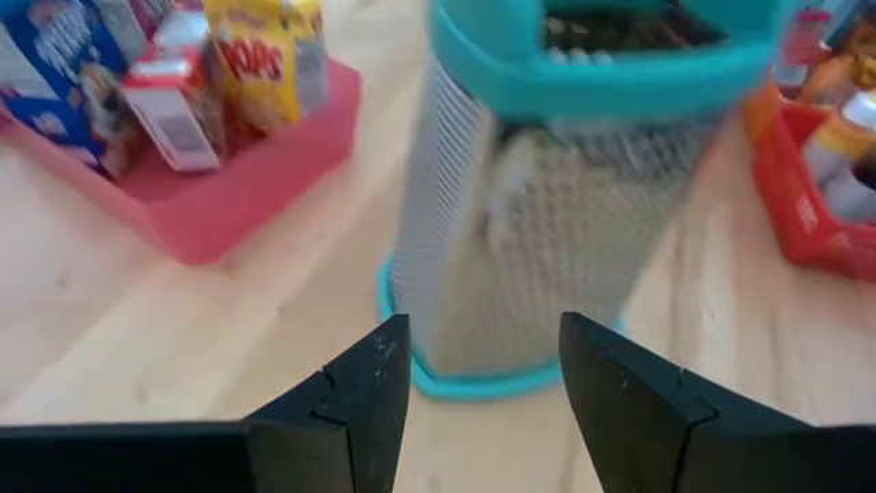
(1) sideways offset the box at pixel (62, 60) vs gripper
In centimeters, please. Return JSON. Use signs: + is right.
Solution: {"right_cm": -25.3}
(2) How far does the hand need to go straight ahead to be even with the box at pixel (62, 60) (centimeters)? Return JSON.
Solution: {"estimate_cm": 20.6}
